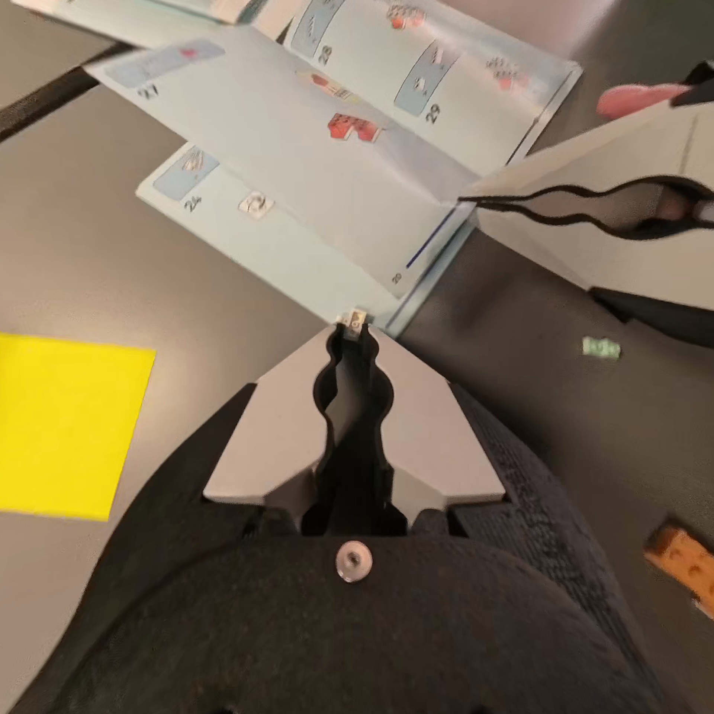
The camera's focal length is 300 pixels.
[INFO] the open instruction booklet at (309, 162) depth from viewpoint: 17.3 cm
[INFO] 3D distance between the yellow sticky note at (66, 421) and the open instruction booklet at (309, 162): 18.3 cm
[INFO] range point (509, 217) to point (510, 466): 9.8 cm
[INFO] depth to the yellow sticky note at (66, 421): 14.1 cm
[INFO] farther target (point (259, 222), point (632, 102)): point (259, 222)
